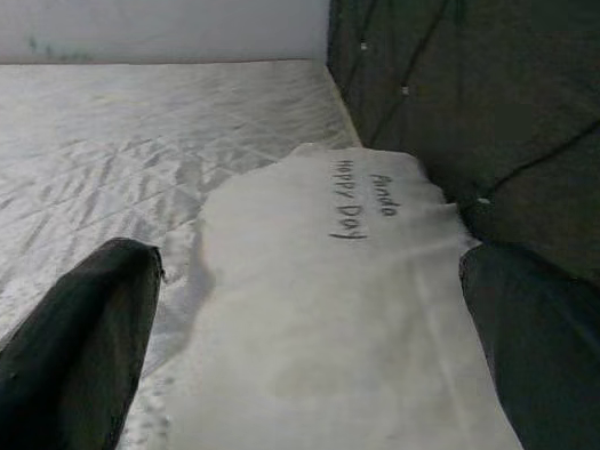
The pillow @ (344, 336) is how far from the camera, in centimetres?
34.3 centimetres

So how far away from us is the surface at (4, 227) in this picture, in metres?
0.708 metres

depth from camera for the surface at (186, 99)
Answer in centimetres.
110.8 centimetres

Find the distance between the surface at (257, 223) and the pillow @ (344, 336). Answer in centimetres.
18.5 centimetres

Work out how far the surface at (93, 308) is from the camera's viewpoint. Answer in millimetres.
68 millimetres

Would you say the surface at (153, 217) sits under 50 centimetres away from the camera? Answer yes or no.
No

